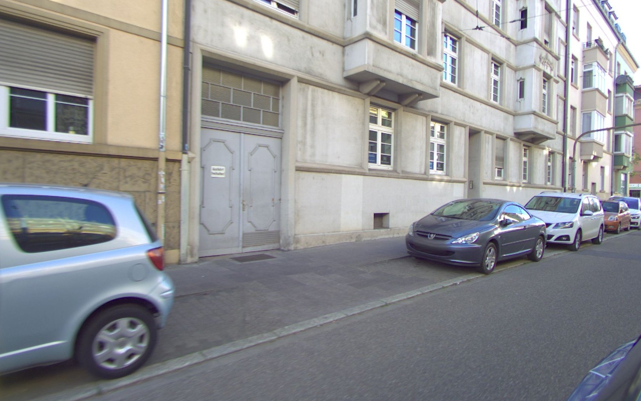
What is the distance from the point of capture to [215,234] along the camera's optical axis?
7.56 metres

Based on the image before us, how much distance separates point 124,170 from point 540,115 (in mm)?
18185

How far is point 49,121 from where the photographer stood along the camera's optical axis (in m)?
5.58

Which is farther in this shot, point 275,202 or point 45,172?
point 275,202

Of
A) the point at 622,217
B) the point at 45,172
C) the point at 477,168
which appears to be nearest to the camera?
the point at 45,172

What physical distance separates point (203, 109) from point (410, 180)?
276 inches

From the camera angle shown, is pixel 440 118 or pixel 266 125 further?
pixel 440 118

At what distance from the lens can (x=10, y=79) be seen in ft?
17.1

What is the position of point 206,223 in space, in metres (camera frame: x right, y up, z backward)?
(-2.38, -0.46, -7.42)

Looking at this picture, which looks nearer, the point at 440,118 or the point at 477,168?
the point at 440,118

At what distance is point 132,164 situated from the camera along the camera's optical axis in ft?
20.2

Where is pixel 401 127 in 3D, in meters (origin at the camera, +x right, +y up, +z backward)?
(2.53, 2.21, -11.18)

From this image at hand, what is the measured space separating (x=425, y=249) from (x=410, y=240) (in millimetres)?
339

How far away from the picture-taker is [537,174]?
19377 mm

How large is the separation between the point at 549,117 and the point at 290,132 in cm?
1569

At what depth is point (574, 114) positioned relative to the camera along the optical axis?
24.1 m

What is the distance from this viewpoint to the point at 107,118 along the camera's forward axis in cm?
593

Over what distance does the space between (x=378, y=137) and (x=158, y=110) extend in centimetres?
646

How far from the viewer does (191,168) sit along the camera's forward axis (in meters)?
6.86

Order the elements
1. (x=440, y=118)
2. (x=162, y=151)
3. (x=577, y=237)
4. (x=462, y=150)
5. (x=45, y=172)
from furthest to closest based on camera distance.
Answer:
(x=462, y=150) > (x=440, y=118) > (x=577, y=237) > (x=162, y=151) > (x=45, y=172)

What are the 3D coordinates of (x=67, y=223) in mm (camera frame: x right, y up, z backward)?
(-2590, -228, -3603)

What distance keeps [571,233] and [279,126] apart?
29.4 ft

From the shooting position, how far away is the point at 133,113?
6.17 m
